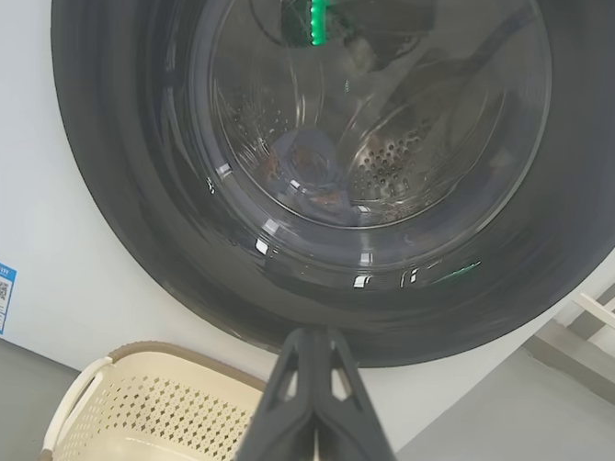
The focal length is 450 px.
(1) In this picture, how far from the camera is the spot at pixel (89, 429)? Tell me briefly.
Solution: I'd estimate 0.450 m.
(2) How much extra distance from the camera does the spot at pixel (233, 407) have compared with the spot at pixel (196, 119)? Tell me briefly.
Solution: 0.121 m farther.
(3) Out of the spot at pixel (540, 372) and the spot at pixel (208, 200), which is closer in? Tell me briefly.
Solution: I'd say the spot at pixel (208, 200).
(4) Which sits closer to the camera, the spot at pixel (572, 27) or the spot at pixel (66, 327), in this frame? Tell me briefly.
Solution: The spot at pixel (572, 27) sits closer.
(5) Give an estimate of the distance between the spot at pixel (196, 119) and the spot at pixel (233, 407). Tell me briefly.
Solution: About 0.329 m, straight-line.
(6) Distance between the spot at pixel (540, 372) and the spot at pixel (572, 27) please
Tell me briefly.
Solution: Straight line: 1.248 m.
